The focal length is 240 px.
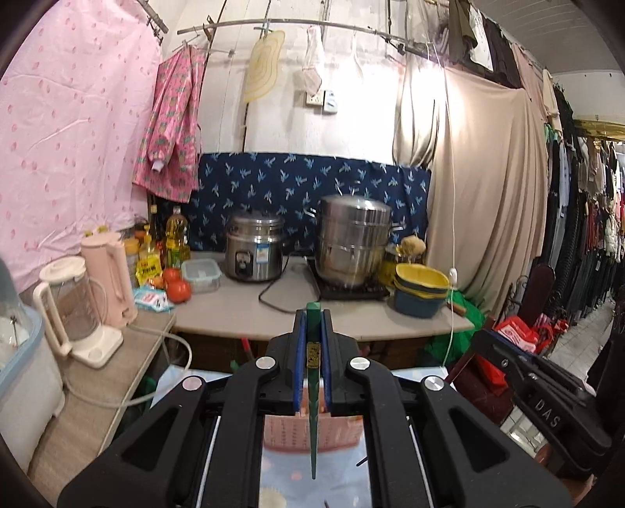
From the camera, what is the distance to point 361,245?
2.729 feet

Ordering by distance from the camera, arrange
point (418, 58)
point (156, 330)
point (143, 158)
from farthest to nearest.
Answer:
point (418, 58)
point (143, 158)
point (156, 330)

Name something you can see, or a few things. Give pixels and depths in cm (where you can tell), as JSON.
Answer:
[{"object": "green chopstick", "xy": [312, 410]}, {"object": "steamer pot", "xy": [353, 238], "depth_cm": 82.3}]

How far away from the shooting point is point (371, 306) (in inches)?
34.25

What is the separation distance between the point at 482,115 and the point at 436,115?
0.889ft

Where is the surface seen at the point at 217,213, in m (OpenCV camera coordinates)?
(-0.477, -0.197, 1.123)

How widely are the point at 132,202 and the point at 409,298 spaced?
1206 mm

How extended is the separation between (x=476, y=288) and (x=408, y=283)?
78.6 cm

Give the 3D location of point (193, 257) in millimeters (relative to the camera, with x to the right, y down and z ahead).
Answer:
(-599, 21, 1096)

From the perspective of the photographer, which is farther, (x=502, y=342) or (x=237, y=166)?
(x=237, y=166)

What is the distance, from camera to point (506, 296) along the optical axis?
102.1 cm

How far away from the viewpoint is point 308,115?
1.11 meters

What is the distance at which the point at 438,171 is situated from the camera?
0.98 m

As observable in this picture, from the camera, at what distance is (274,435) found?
1.043ft

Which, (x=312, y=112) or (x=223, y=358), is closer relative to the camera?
(x=223, y=358)

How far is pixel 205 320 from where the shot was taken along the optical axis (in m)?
0.66

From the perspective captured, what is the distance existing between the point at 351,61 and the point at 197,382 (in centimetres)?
148.7

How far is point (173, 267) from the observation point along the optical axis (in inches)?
31.51
